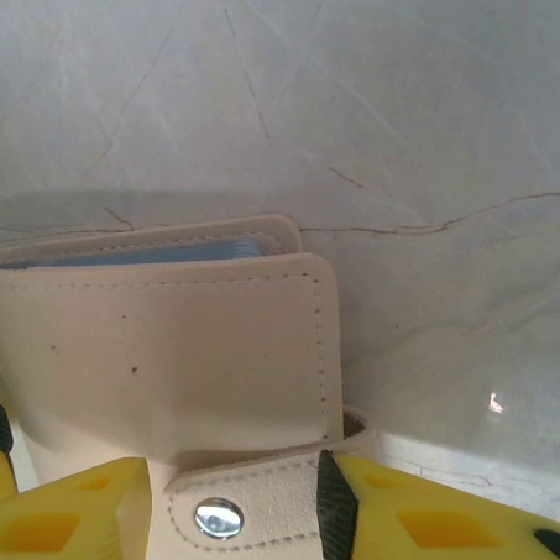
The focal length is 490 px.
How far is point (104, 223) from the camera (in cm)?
10.4
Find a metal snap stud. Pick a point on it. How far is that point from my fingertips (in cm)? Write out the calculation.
Where the fingertips would meet: pixel (235, 481), depth ~ 9.3 cm
Metal snap stud: pixel (218, 517), depth ~ 9.8 cm
Forward = object depth - fingertip depth = 9.8 - 9.3 = 0.5 cm
Right of the fingertips ~ -0.3 cm
Down from the fingertips ~ 0.9 cm
Straight-line distance = sqrt(forward**2 + right**2 + down**2) = sqrt(0.5**2 + (-0.3)**2 + 0.9**2) = 1.1 cm
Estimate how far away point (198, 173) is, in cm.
9.3
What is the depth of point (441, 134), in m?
0.078
